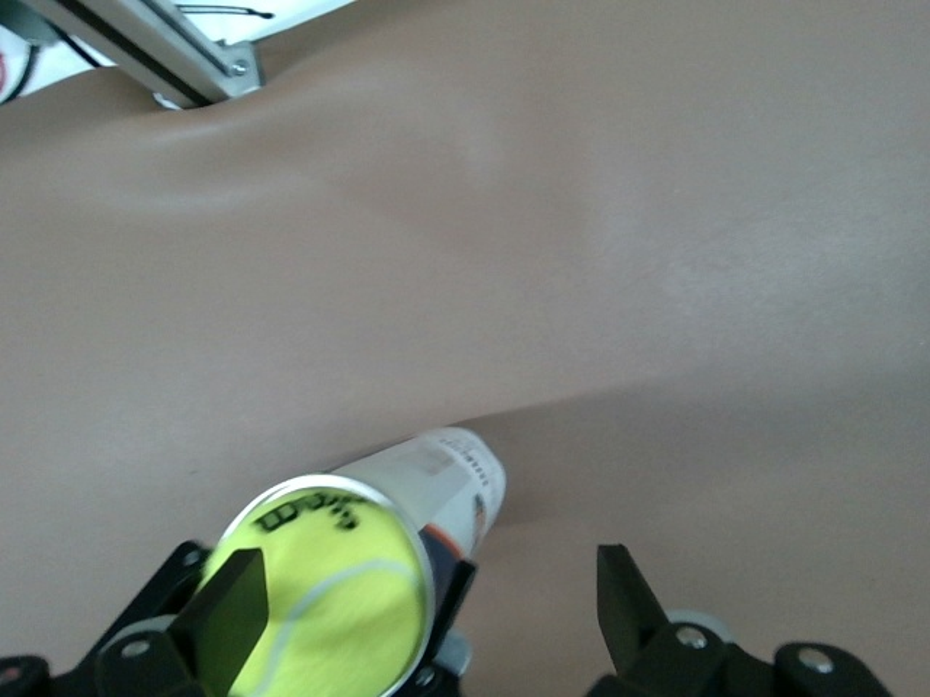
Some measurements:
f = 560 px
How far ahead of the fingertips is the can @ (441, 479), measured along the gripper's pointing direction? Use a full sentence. The fingertips would draw level with the can @ (441, 479) after a forward move of 68 mm.
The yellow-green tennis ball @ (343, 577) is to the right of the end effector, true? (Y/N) N
